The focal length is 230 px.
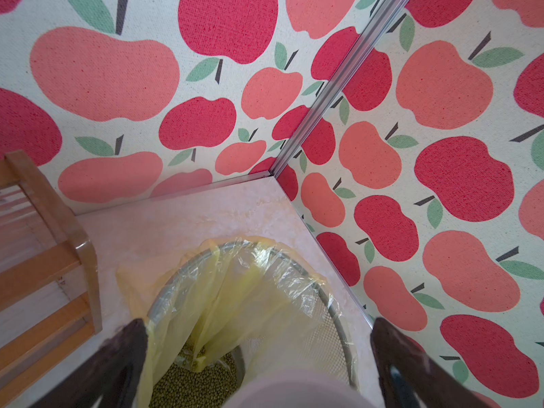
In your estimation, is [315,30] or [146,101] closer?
[146,101]

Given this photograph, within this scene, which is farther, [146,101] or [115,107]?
[146,101]

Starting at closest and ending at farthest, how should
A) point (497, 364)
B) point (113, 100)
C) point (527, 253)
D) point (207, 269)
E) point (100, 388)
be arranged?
point (100, 388), point (207, 269), point (113, 100), point (527, 253), point (497, 364)

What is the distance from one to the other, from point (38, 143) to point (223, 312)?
1.173 feet

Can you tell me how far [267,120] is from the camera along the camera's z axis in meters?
0.63

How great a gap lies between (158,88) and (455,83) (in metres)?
0.60

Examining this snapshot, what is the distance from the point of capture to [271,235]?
678 millimetres

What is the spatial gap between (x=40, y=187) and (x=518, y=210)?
2.416ft

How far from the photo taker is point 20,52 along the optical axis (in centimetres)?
23.7

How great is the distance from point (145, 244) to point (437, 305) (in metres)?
0.73

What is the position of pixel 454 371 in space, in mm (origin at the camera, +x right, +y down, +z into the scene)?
(475, 408, 629)

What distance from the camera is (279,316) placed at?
12.17 inches

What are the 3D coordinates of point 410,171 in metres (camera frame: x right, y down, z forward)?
(0.346, -0.076, 0.590)

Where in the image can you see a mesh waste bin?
[323,293]

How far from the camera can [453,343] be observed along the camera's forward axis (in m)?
0.61

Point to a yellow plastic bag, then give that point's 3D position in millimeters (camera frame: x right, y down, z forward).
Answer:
[238, 282], at (-43, 91, 283)

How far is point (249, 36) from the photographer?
15.98 inches

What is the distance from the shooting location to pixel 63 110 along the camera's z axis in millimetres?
306

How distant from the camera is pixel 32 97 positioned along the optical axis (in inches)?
10.73
